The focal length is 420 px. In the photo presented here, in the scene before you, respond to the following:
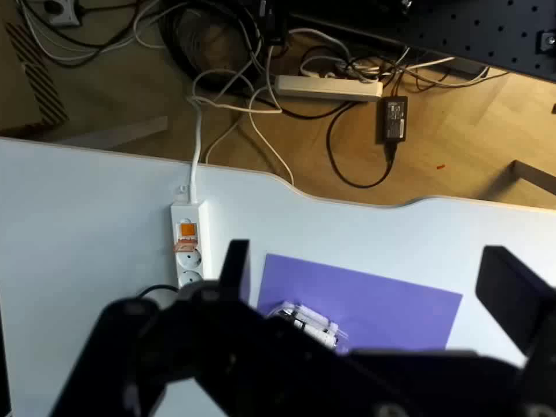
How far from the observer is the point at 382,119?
1439 millimetres

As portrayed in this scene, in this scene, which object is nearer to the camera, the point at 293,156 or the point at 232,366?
the point at 232,366

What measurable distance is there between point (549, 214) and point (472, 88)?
87.5 centimetres

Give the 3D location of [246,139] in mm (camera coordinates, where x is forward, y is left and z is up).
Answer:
(1535, 113, 250)

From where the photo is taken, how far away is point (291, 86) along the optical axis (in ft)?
4.432

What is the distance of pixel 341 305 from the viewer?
0.715 metres

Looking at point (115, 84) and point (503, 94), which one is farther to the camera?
point (115, 84)

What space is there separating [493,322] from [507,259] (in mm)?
651

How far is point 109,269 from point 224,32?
999mm

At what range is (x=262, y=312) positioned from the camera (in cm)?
73.3

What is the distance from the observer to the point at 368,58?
1.373 meters

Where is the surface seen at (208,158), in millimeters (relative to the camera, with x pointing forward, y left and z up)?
(1570, 254, 182)

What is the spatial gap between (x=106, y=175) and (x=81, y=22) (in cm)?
109.1

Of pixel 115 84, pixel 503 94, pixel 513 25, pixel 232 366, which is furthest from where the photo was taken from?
pixel 115 84

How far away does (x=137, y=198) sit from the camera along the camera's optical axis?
27.58 inches

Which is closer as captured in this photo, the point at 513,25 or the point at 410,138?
the point at 513,25

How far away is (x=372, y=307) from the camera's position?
0.711m

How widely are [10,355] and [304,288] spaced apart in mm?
594

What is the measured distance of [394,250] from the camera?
67.8 centimetres

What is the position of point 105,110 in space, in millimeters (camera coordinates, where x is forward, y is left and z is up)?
(1597, 641, 364)

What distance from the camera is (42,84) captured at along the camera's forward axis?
1.535 m

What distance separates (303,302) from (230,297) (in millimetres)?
619

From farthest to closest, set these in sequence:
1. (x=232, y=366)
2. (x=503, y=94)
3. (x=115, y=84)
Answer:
(x=115, y=84) → (x=503, y=94) → (x=232, y=366)
